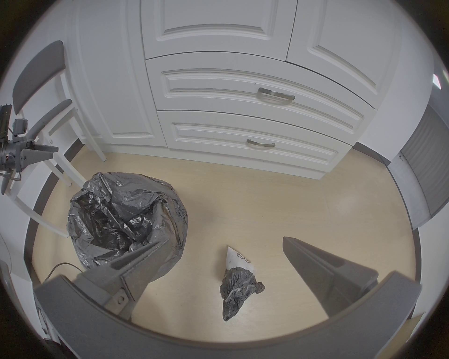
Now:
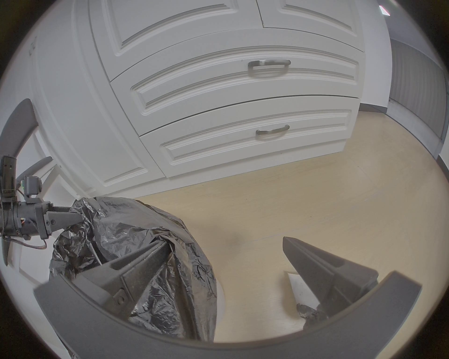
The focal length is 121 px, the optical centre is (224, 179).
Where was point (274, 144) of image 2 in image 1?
[259, 153]
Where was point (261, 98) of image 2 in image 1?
[260, 117]
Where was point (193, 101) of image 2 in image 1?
[207, 101]
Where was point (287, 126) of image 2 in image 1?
[274, 144]
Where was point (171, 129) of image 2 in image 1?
[183, 114]
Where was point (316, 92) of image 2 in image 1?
[309, 128]
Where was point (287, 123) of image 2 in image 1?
[275, 142]
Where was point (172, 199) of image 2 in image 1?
[166, 166]
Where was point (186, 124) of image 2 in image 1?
[196, 115]
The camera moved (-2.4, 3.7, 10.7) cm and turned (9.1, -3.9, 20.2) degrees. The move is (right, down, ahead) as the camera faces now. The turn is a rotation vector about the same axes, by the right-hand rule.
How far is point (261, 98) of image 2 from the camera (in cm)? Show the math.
In image 1: (260, 117)
Lens distortion: too large to triangulate
Estimated depth ~ 27.6 cm
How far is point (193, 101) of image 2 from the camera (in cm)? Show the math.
In image 1: (207, 101)
Lens distortion: too large to triangulate
Estimated depth ~ 26.7 cm
